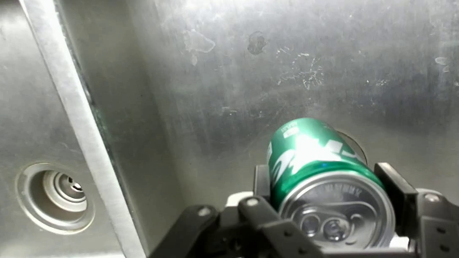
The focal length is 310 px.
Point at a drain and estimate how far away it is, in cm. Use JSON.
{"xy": [56, 206], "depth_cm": 47.4}
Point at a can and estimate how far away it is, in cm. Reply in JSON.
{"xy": [329, 196], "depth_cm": 13.6}
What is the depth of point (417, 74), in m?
0.332
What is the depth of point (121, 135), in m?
0.276
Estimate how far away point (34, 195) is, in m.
0.456
